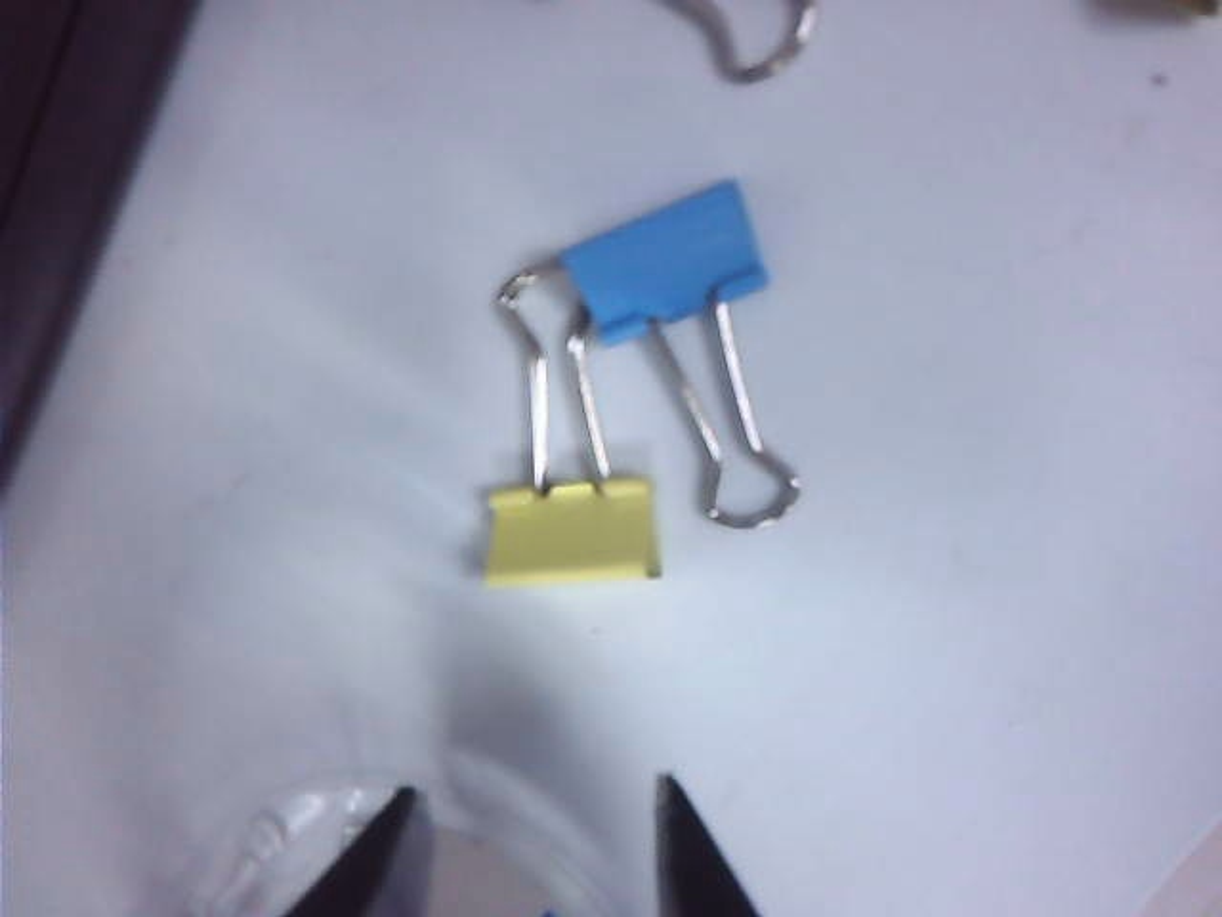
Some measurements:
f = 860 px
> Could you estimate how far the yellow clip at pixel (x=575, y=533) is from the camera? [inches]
5.1
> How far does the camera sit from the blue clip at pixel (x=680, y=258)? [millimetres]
119
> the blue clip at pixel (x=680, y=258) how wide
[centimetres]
1.5
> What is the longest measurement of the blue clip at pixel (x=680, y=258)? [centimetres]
2.5
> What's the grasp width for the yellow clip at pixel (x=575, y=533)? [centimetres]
1.5
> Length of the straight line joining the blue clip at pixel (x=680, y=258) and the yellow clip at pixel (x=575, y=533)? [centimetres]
4.3
